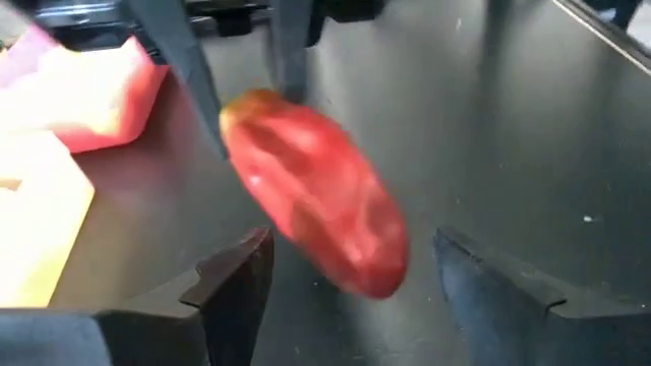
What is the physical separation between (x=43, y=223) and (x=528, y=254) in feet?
1.192

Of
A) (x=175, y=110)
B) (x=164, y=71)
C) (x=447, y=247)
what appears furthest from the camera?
(x=164, y=71)

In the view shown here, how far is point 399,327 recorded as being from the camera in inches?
8.06

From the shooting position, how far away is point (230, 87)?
0.404m

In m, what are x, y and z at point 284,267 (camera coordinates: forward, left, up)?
(0.243, 0.032, -0.061)

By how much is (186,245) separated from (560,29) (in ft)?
1.501

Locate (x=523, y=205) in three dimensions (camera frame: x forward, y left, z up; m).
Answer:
(0.243, -0.145, -0.015)

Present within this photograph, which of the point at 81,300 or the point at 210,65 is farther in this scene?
the point at 210,65

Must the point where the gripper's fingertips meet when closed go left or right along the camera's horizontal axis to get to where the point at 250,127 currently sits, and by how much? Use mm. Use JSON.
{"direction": "left", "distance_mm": 40}

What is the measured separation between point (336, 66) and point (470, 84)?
154 millimetres

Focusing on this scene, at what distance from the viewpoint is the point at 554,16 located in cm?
39.1

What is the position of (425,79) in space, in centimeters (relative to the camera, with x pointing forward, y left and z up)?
(35.5, -10.6, 11.4)

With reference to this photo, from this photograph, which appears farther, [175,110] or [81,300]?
[175,110]

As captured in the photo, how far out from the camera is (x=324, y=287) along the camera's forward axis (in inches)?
9.00

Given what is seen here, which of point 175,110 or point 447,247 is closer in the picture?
point 447,247

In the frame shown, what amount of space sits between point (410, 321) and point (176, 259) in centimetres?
18.3

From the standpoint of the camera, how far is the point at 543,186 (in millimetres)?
251

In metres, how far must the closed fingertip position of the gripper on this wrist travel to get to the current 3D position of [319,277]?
0.133

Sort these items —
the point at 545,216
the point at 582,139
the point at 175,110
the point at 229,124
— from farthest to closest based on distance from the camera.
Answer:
the point at 175,110 → the point at 582,139 → the point at 545,216 → the point at 229,124

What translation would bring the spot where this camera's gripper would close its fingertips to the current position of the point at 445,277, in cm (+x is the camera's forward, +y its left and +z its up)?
(-1.1, -2.5, -0.8)

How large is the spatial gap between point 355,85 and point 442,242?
297 millimetres

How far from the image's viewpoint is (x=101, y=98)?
0.337 metres

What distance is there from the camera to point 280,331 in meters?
0.214

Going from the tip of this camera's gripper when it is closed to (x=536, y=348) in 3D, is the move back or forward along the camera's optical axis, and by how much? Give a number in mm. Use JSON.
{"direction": "back", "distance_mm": 47}

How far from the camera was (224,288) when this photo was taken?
0.222ft

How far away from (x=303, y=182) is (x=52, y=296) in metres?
0.272

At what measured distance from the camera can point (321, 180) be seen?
10.6cm
